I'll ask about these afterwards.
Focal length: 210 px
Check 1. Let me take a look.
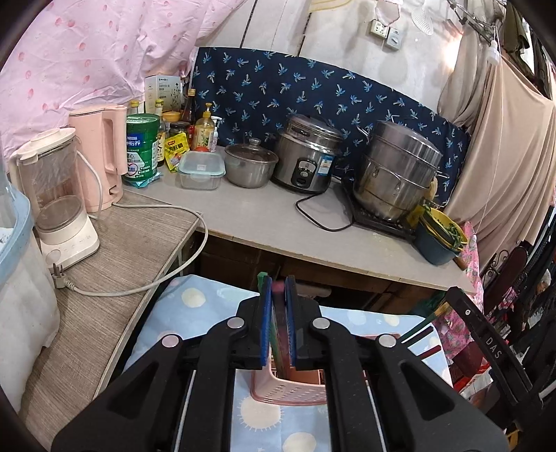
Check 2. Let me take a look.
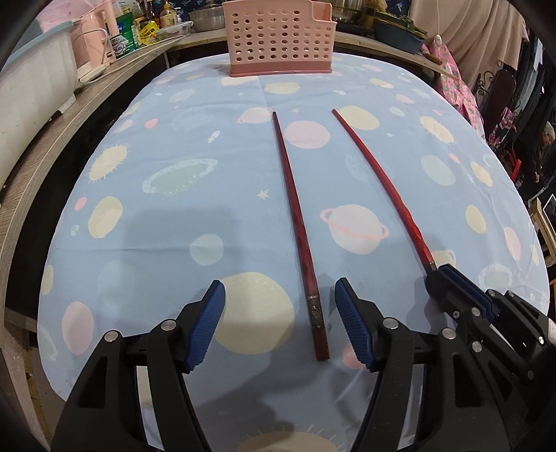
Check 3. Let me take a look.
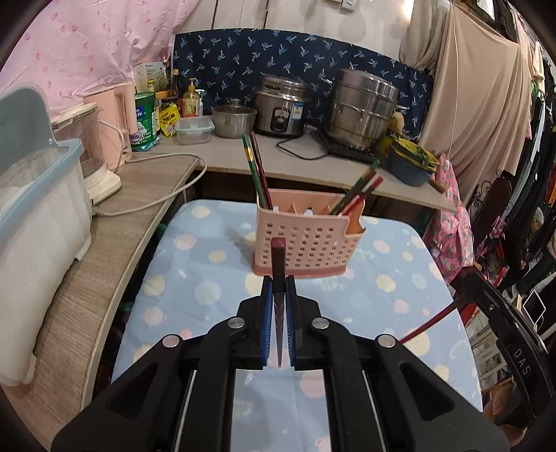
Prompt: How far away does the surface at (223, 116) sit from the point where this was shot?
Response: 725 mm

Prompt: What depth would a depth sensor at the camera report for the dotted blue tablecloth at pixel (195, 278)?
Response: 351 mm

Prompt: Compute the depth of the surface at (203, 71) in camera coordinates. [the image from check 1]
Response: 770 mm

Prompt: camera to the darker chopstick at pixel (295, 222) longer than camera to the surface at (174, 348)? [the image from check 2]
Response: yes

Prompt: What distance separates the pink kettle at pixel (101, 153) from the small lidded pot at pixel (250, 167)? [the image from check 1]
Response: 453 mm

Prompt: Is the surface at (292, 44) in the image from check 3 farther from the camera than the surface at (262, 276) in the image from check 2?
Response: yes

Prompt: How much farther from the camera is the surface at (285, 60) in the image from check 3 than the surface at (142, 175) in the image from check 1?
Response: 297 mm

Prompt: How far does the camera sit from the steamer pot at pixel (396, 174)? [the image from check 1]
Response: 588 mm

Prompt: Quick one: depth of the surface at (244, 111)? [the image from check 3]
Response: 744 mm

